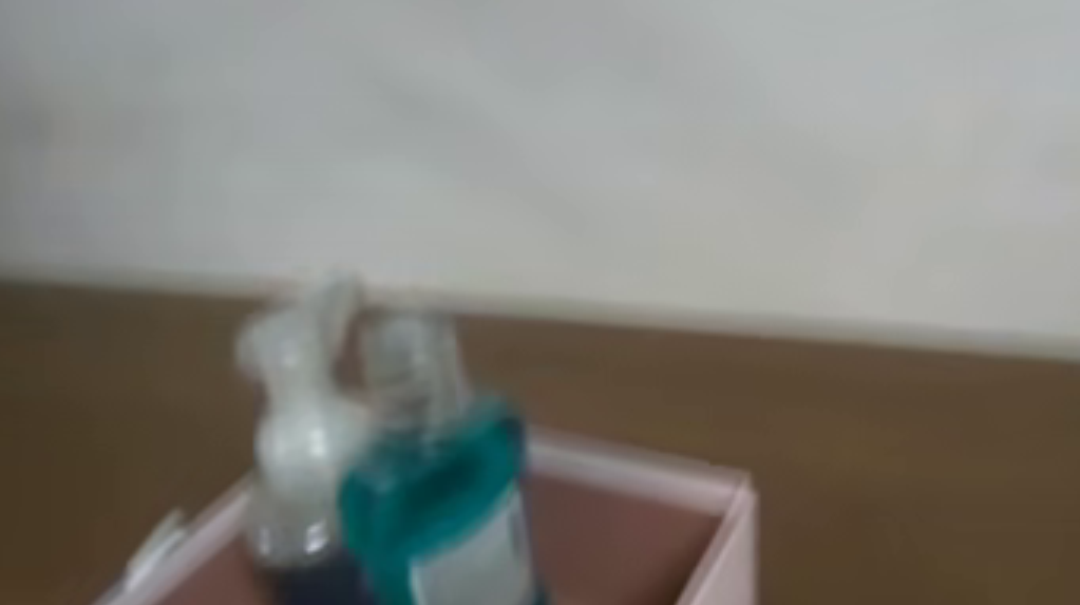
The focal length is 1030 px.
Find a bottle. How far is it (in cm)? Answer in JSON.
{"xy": [438, 533], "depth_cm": 36.1}
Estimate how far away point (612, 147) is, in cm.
65.0
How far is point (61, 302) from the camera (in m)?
0.791
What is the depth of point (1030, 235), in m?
0.614
